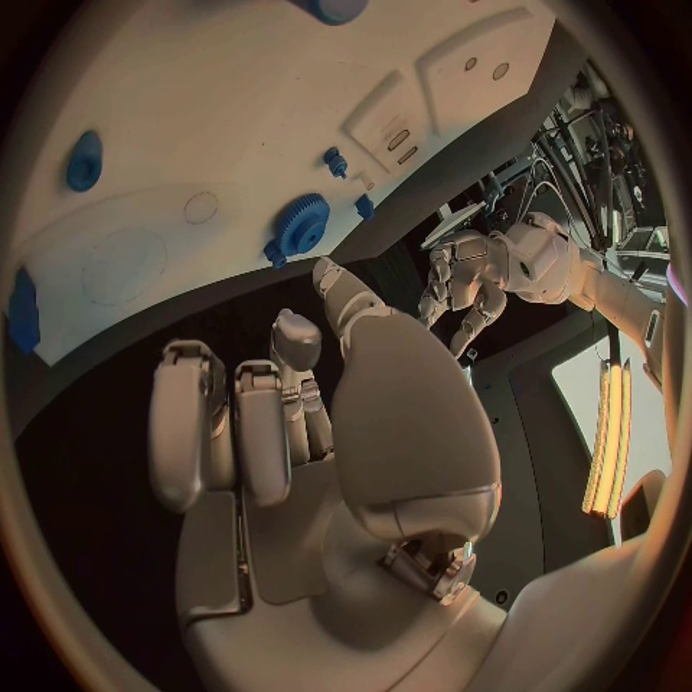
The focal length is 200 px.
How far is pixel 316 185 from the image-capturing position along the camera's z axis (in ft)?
0.509

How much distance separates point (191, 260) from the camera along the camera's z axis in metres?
0.127

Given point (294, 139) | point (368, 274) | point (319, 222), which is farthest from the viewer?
point (368, 274)

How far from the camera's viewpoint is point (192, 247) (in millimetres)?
117

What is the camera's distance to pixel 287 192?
0.141 meters

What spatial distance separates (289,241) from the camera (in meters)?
0.179

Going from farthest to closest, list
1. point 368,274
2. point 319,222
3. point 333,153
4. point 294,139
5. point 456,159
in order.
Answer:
point 368,274
point 456,159
point 319,222
point 333,153
point 294,139

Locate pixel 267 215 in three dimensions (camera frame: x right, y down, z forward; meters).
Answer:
(-0.065, -0.093, 0.151)

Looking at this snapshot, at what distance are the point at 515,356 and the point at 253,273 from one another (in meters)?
2.992

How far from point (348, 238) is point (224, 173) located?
293mm

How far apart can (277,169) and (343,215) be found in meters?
0.148

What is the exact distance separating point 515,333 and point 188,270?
126.95 inches

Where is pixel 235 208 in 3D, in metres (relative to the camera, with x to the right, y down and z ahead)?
(-0.078, -0.082, 0.119)

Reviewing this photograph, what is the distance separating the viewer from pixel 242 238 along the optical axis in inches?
6.15

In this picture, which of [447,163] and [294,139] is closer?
[294,139]

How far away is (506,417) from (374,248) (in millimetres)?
2079

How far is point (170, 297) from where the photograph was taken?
0.145m

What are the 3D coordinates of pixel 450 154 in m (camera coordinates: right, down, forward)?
(0.171, -0.238, 0.218)

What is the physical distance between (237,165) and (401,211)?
0.377 m

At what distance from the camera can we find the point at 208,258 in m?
0.143

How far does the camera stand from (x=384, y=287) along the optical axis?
1.531m

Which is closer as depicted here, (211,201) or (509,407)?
(211,201)

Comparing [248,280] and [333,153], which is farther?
[248,280]
